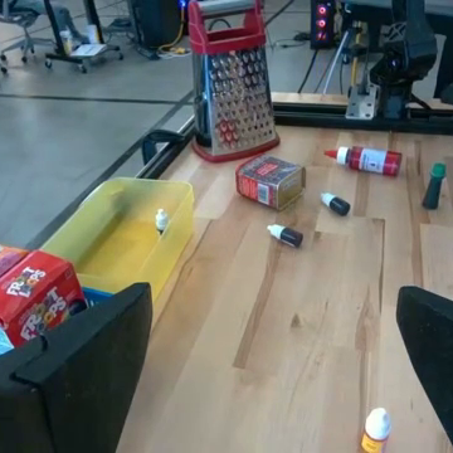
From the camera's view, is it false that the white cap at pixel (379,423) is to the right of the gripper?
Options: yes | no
no
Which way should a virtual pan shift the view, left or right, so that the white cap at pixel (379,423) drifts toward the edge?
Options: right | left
left
